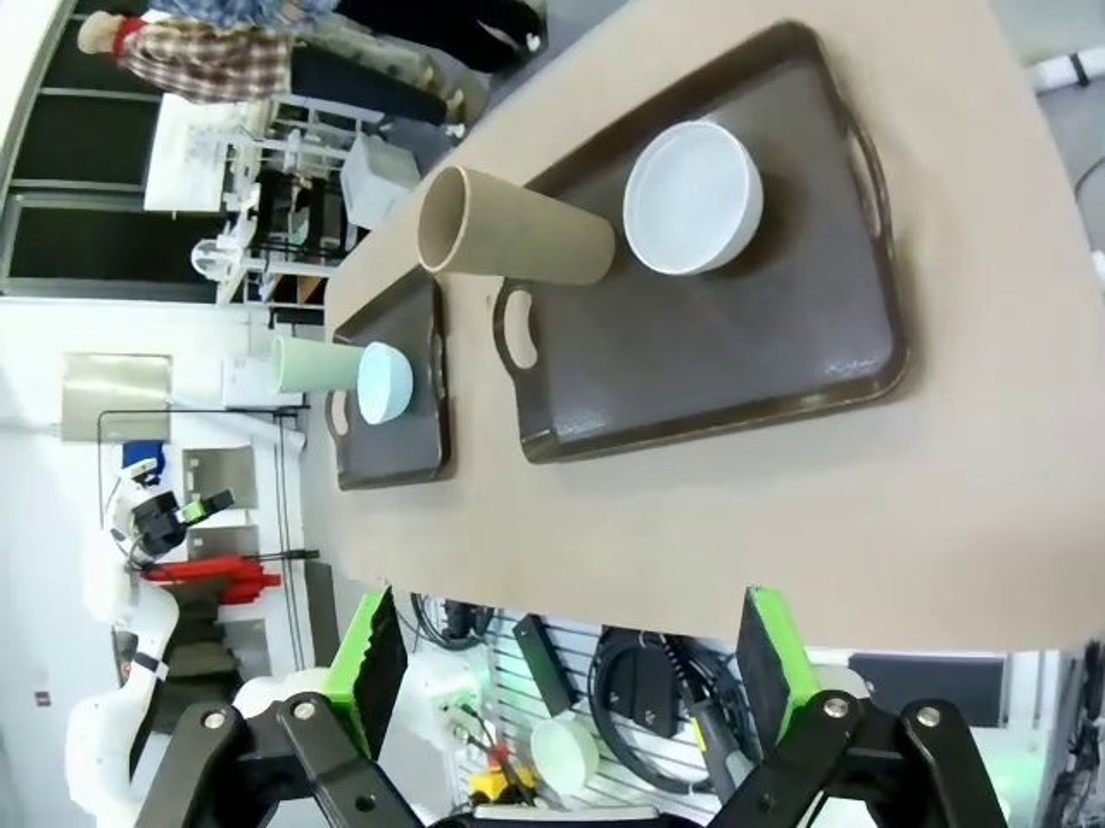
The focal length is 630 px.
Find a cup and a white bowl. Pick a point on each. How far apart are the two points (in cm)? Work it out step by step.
Cup: at (486, 225), depth ≈ 44.8 cm
White bowl: at (693, 207), depth ≈ 46.9 cm
Offset in the image plane ≈ 16.2 cm
Depth offset = 46.9 − 44.8 = 2.1 cm
Total distance = √(offset in the image plane² + depth offset²) = √(16.2² + 2.1²) = 16.3 cm
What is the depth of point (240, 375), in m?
3.80
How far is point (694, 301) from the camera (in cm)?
48.3
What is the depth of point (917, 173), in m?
0.34
